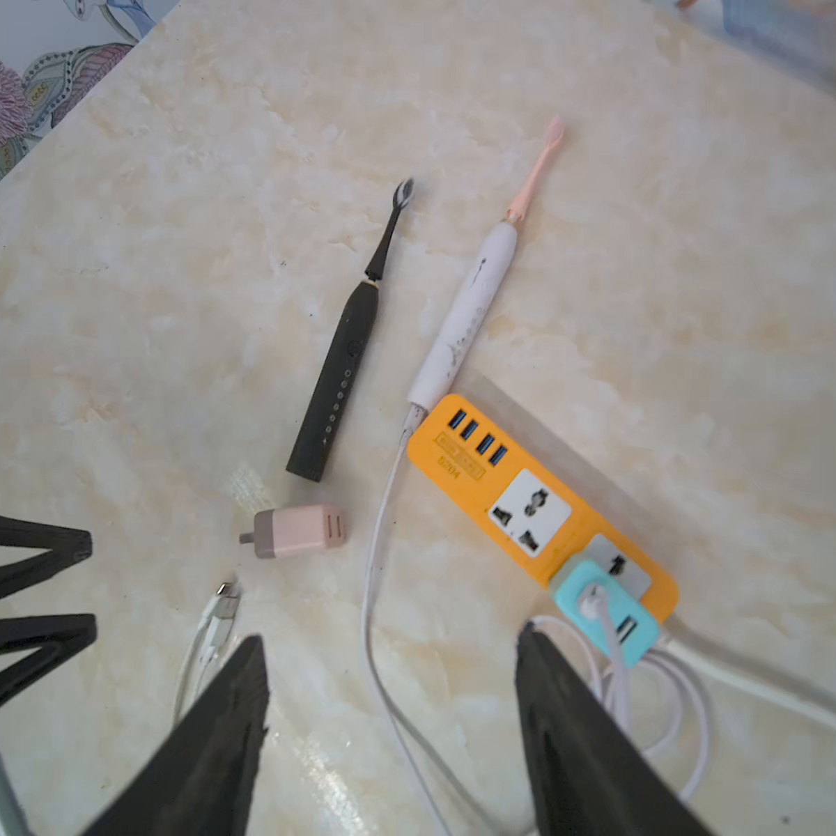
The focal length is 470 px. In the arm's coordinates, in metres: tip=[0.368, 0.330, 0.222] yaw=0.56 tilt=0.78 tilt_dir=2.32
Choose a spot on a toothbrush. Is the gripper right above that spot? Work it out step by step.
Toothbrush: at (328, 405)
Going straight down, the gripper lands at: (458, 595)
Error right in the image ~ -0.081 m
Error up in the image ~ 0.111 m
Image right, in the arm's axes = (cos(yaw), sin(yaw)) = (cos(0.56), sin(0.56)) = (0.847, 0.531)
Image up, in the arm's axes = (-sin(yaw), cos(yaw)) = (-0.531, 0.847)
Move = error right * image right + error up * image up = -0.081 * (0.847, 0.531) + 0.111 * (-0.531, 0.847) = (-0.128, 0.051) m
Goal = tip + move = (0.368, 0.330) + (-0.128, 0.051) = (0.240, 0.381) m
Distance to move = sqrt((-0.128)**2 + 0.051**2) = 0.138 m
Lined up (within 0.02 m)? 0.138 >= 0.02, so no
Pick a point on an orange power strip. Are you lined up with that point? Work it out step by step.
Orange power strip: at (514, 497)
Going straight down, the gripper lands at: (458, 595)
Error right in the image ~ 0.035 m
Error up in the image ~ 0.051 m
Image right, in the arm's axes = (cos(yaw), sin(yaw)) = (cos(0.56), sin(0.56)) = (0.847, 0.531)
Image up, in the arm's axes = (-sin(yaw), cos(yaw)) = (-0.531, 0.847)
Move = error right * image right + error up * image up = 0.035 * (0.847, 0.531) + 0.051 * (-0.531, 0.847) = (0.003, 0.062) m
Goal = tip + move = (0.368, 0.330) + (0.003, 0.062) = (0.371, 0.392) m
Distance to move = sqrt(0.003**2 + 0.062**2) = 0.062 m
Lined up (within 0.02 m)? 0.062 >= 0.02, so no
